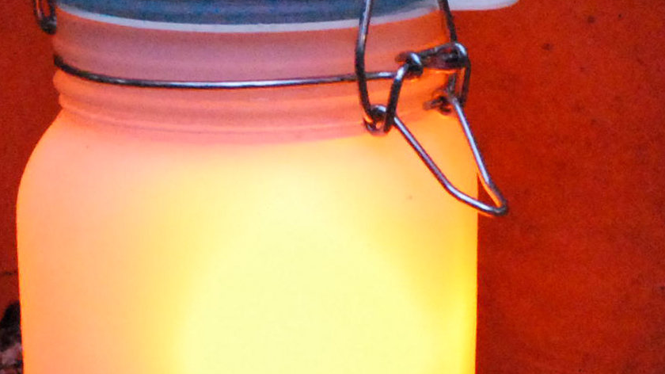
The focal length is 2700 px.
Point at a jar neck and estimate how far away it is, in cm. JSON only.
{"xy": [235, 67], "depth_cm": 61.5}
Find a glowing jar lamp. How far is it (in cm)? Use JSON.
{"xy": [249, 275], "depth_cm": 62.0}
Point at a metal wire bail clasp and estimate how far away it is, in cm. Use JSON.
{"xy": [414, 70], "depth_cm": 62.4}
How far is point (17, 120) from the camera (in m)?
0.81
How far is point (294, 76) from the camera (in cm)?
61.6
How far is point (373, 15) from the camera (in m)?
0.62
